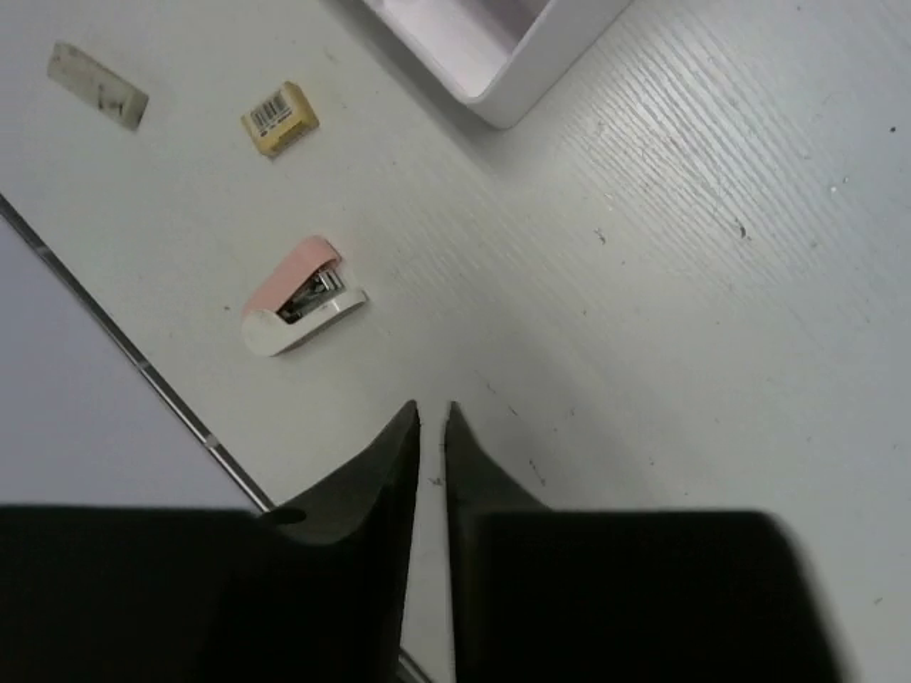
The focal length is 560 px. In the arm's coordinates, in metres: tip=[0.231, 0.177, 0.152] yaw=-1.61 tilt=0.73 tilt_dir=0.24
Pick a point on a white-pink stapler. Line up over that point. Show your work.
White-pink stapler: pixel (302, 298)
Spot straight below the gripper: (510, 332)
Error right in the picture ~ -0.105 m
Error up in the picture ~ 0.016 m
Picture right, in the arm's axes = (cos(yaw), sin(yaw)) = (cos(-1.61), sin(-1.61)) = (-0.039, -0.999)
Picture up, in the arm's axes = (-sin(yaw), cos(yaw)) = (0.999, -0.039)
Move = error right * picture right + error up * picture up = -0.105 * (-0.039, -0.999) + 0.016 * (0.999, -0.039) = (0.020, 0.104) m
Target = tip + move = (0.231, 0.177) + (0.020, 0.104) = (0.251, 0.281) m
Length of the move = sqrt(0.020**2 + 0.104**2) = 0.106 m
Lined up before moving (within 0.02 m)? 0.106 >= 0.02, so no
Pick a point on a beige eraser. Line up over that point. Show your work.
Beige eraser: pixel (282, 117)
Spot straight below the gripper: (510, 332)
Error right in the picture ~ -0.114 m
Error up in the picture ~ 0.105 m
Picture right, in the arm's axes = (cos(yaw), sin(yaw)) = (cos(-1.61), sin(-1.61)) = (-0.039, -0.999)
Picture up, in the arm's axes = (-sin(yaw), cos(yaw)) = (0.999, -0.039)
Move = error right * picture right + error up * picture up = -0.114 * (-0.039, -0.999) + 0.105 * (0.999, -0.039) = (0.109, 0.110) m
Target = tip + move = (0.231, 0.177) + (0.109, 0.110) = (0.340, 0.287) m
Length of the move = sqrt(0.109**2 + 0.110**2) = 0.155 m
Lined up before moving (within 0.02 m)? 0.155 >= 0.02, so no
